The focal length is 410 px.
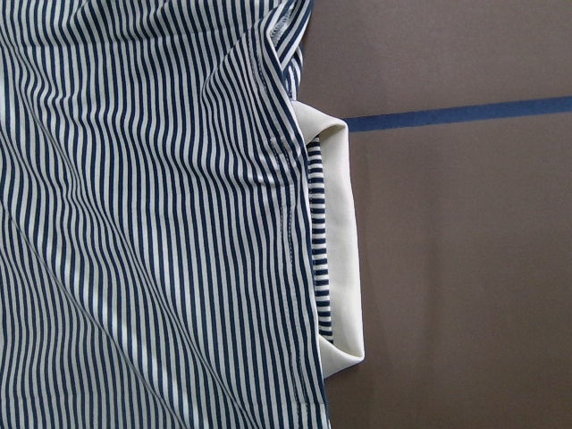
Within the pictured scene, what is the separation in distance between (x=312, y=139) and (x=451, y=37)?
0.113m

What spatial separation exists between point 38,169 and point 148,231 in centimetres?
9.7

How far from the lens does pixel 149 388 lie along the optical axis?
0.280 meters

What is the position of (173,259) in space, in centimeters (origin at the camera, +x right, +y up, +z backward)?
(-7.7, -3.2, -28.2)

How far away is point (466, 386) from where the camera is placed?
0.861 ft

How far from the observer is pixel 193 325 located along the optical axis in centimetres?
27.7

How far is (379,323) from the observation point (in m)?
0.272

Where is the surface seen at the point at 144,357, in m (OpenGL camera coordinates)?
(-0.097, -0.098, -0.282)

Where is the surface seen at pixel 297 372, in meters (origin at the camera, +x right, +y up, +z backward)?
(0.006, -0.102, -0.265)

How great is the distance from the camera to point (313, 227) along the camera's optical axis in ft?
0.885

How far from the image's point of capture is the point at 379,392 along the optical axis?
27.1 centimetres

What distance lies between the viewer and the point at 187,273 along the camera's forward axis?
0.920 feet

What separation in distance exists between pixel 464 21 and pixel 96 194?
274 mm

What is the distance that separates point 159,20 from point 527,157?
260 millimetres

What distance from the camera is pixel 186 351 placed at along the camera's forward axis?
27.9cm

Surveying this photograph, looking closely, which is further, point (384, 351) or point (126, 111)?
point (126, 111)

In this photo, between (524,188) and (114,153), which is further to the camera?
(114,153)

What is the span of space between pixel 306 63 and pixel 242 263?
0.143 metres

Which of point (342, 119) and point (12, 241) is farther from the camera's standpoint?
point (12, 241)

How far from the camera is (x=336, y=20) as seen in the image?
0.281 m

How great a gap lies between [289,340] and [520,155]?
189 mm
